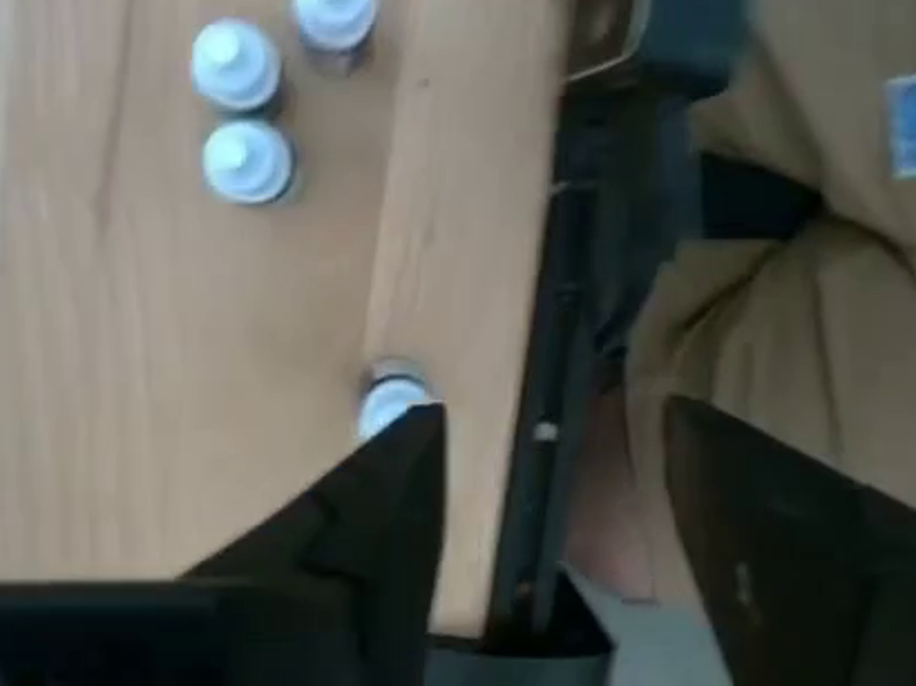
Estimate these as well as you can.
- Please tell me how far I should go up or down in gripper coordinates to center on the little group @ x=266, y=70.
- Up by 4.7 cm
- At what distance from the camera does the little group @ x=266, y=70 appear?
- Roughly 15.3 cm
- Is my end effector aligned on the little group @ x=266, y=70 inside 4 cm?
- No
